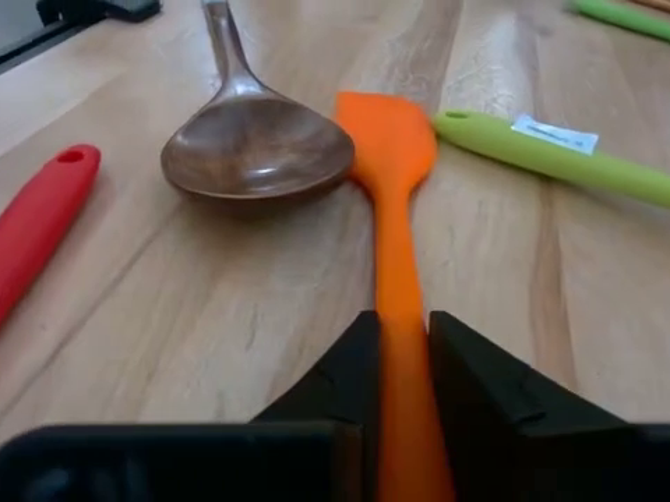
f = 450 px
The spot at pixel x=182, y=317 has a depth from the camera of 4.8 inches.
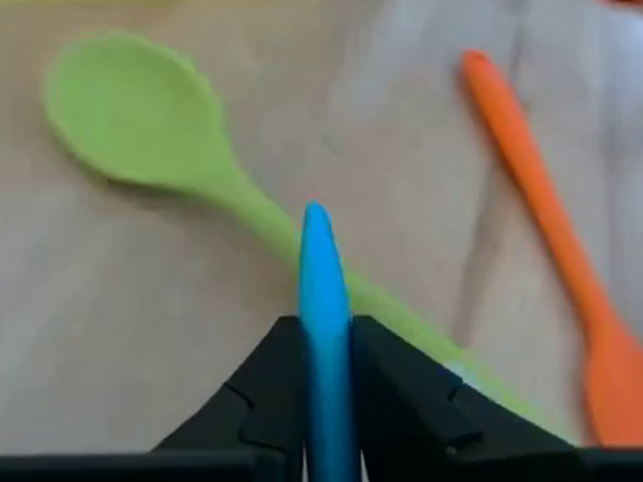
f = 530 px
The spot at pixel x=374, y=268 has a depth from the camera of 6.4 inches.
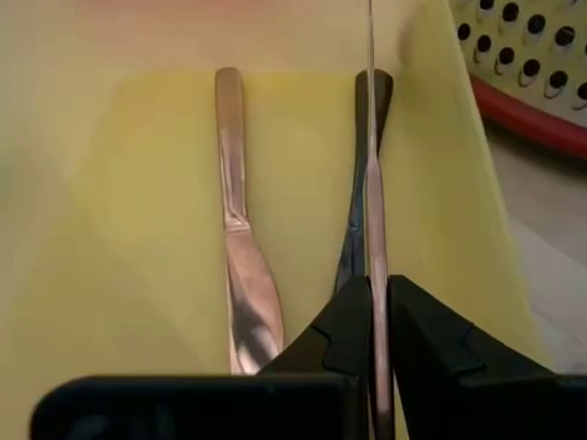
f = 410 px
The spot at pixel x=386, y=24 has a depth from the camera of 8.6 inches.
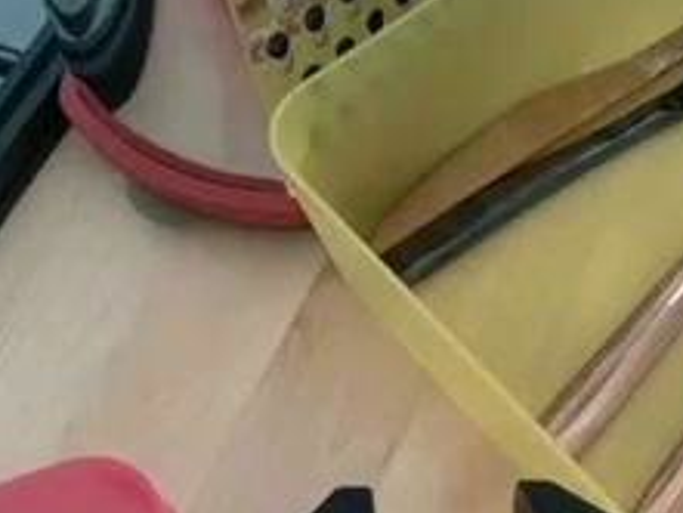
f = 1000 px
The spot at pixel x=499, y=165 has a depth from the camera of 12.8 inches.
